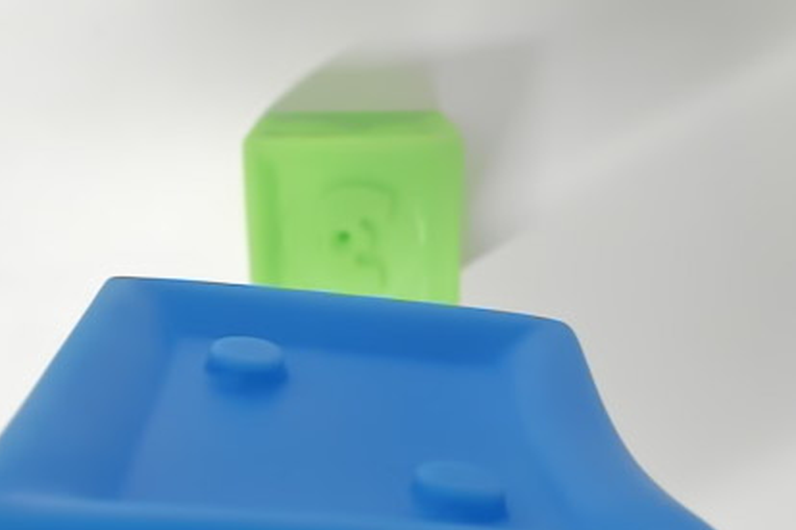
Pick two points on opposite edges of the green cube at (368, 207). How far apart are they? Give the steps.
Real span ≈ 5.3 cm
Edge pixels: (248, 207), (462, 207)
Span in pixels = 462 - 248 = 214 px
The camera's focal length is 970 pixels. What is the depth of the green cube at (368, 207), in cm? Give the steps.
Distance from the camera = focal length × real span / span in pixels = 970 × 5.3 / 214 = 24.0 cm
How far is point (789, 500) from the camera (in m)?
0.32
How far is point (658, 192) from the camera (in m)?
0.29
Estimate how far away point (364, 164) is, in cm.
24.0
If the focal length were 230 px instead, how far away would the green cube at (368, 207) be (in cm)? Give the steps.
Distance from the camera = focal length × real span / span in pixels = 230 × 5.3 / 214 = 5.7 cm
